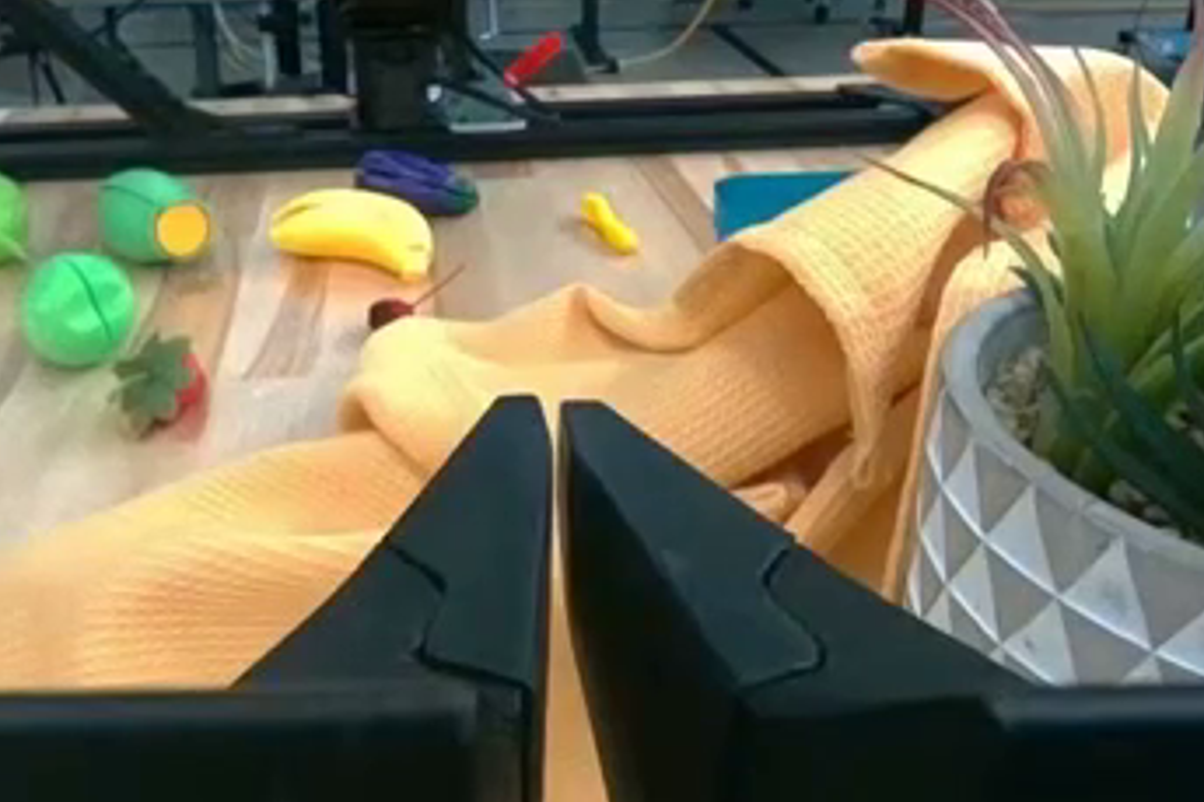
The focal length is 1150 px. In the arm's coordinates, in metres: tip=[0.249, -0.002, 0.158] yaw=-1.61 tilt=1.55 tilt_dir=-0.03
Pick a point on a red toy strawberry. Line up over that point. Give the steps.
Red toy strawberry: pixel (162, 376)
Where the gripper would land: below the image
Gap right in the image ≈ -0.137 m
Gap up in the image ≈ 0.303 m
Image right, in the arm's axes = (cos(yaw), sin(yaw)) = (cos(-1.61), sin(-1.61)) = (-0.039, -0.999)
Image up, in the arm's axes = (-sin(yaw), cos(yaw)) = (0.999, -0.039)
Move = gap right × image right + gap up × image up = -0.137 × (-0.039, -0.999) + 0.303 × (0.999, -0.039) = (0.308, 0.125) m
New position = tip + move = (0.249, -0.002) + (0.308, 0.125) = (0.557, 0.123) m
Distance to move = √(0.308² + 0.125²) = 0.332 m
Lined up to begin with (within 0.02 m)? 0.332 ≥ 0.02, so no
